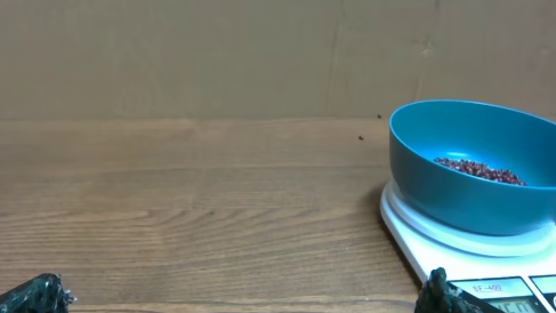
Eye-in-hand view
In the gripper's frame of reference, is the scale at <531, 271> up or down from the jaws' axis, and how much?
13.6 centimeters down

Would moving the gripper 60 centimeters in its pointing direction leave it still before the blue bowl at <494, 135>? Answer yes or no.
no

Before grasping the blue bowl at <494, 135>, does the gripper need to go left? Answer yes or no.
no

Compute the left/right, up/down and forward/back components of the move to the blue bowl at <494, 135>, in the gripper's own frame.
26.3 centimeters to the right, then 7.1 centimeters down, then 29.3 centimeters forward

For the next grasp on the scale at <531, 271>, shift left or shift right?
right

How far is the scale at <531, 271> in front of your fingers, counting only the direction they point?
roughly 15.8 centimeters

